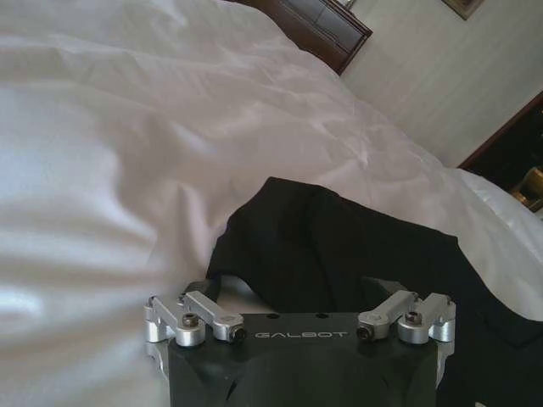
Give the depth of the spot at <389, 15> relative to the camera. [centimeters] 283.8
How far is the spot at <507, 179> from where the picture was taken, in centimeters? 303.6
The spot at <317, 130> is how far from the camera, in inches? 21.6
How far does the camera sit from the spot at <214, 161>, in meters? 0.280
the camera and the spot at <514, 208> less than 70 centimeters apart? no
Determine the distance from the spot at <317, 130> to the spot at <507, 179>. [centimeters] 324.3
